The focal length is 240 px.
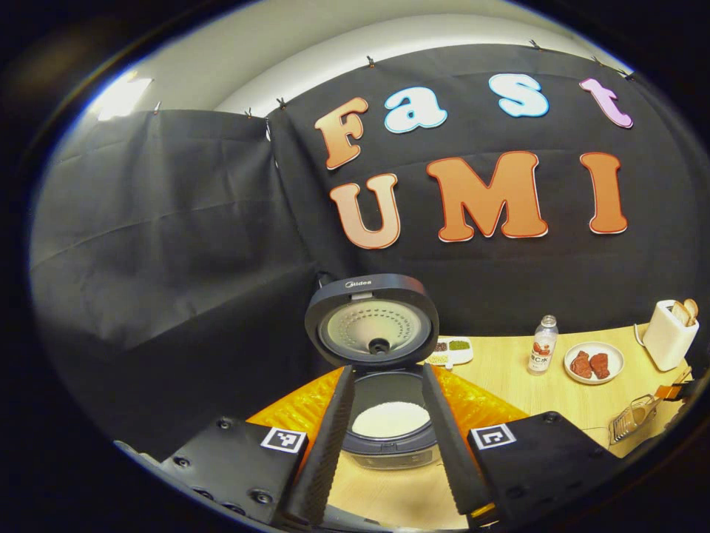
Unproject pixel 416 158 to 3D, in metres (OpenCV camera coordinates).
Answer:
(0.200, -0.414, 0.703)

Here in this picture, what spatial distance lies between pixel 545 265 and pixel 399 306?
1.696 feet

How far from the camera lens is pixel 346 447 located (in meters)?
0.269

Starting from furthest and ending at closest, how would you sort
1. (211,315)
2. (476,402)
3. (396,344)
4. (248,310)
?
(248,310), (211,315), (396,344), (476,402)

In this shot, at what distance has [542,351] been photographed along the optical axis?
1.323ft

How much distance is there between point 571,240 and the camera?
45.0 cm

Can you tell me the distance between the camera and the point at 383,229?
0.876 m

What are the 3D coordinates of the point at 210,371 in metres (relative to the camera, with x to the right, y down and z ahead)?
(-0.520, 0.412, 0.644)

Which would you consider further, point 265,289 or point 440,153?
point 265,289

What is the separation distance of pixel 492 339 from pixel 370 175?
0.805 meters

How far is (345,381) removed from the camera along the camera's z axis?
125 mm

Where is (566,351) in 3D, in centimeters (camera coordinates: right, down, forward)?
(62.1, 28.9, 44.9)

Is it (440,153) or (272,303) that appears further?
(272,303)

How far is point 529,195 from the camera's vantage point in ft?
1.675

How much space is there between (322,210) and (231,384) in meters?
0.924

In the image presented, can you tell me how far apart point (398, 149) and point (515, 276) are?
62.1cm

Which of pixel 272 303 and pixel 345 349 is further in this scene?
pixel 272 303

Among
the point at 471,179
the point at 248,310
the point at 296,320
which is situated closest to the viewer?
the point at 471,179

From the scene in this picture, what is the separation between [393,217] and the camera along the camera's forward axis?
2.731ft

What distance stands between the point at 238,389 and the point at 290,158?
1.192 metres

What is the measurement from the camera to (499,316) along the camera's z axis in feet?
2.184

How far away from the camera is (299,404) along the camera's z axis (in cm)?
9.8

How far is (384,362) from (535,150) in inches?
29.51
